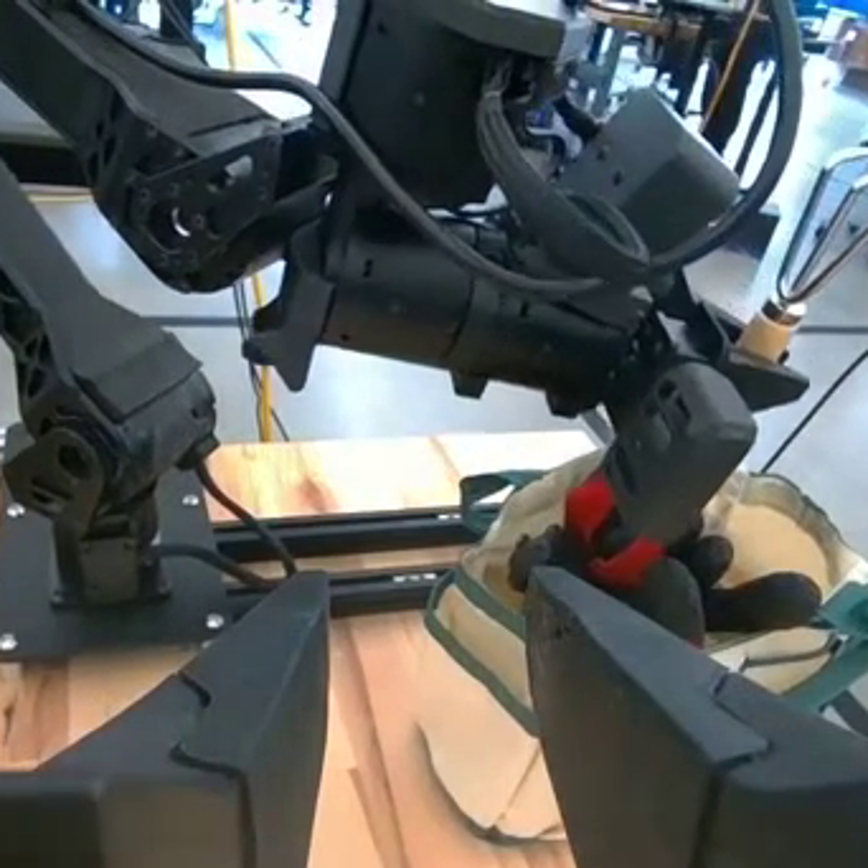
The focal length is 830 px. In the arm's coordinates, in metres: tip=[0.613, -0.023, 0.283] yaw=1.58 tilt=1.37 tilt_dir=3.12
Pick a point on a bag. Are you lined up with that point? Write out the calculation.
Bag: at (810, 661)
Spot straight below the gripper: below the picture
Error right in the picture ≈ 0.204 m
Error up in the picture ≈ 0.165 m
Picture right, in the arm's axes = (cos(yaw), sin(yaw)) = (cos(1.58), sin(1.58)) = (-0.009, 1.000)
Picture up, in the arm's axes = (-sin(yaw), cos(yaw)) = (-1.000, -0.009)
Move = error right × picture right + error up × picture up = 0.204 × (-0.009, 1.000) + 0.165 × (-1.000, -0.009) = (-0.167, 0.203) m
Target = tip + move = (0.613, -0.023) + (-0.167, 0.203) = (0.446, 0.180) m
Distance to move = √((-0.167)² + 0.203²) = 0.263 m
Lined up (within 0.02 m)? 0.263 ≥ 0.02, so no
